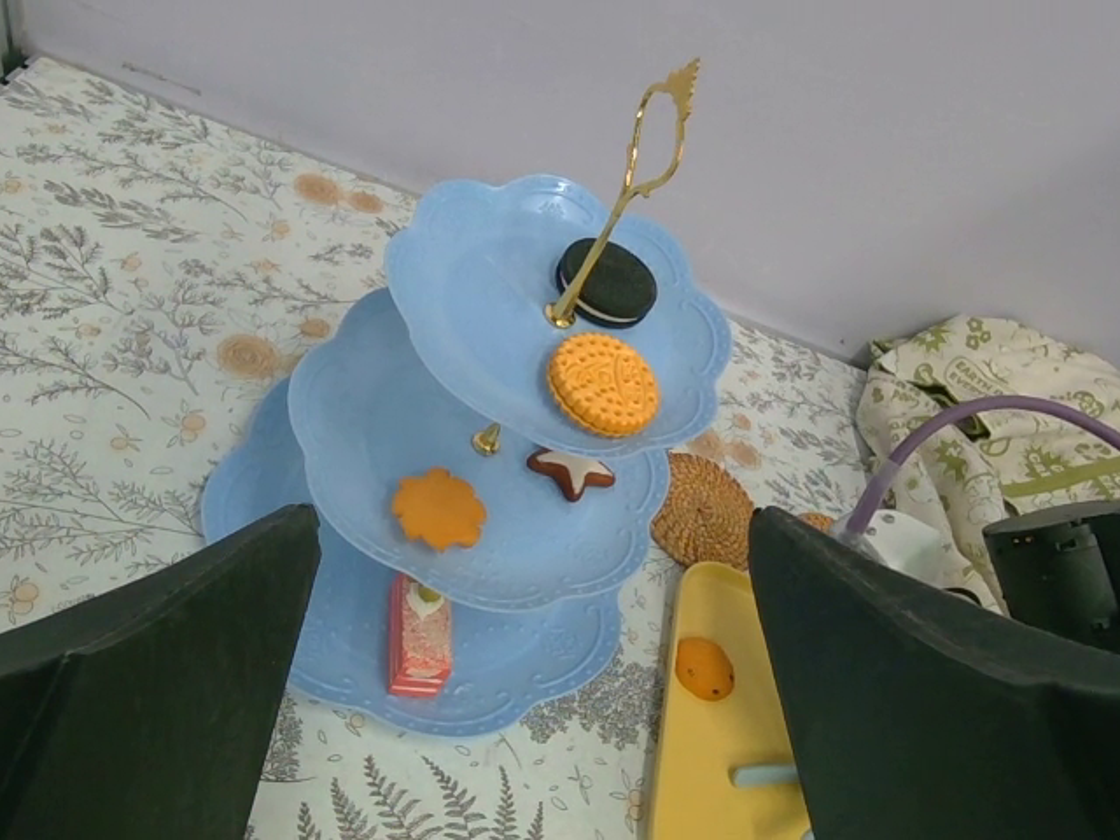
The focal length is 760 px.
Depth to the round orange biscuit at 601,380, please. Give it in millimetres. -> 300 millimetres
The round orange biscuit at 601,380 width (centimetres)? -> 4.8 centimetres
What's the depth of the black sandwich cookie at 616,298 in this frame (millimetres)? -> 332 millimetres
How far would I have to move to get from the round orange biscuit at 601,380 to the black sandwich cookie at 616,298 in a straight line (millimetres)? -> 51 millimetres
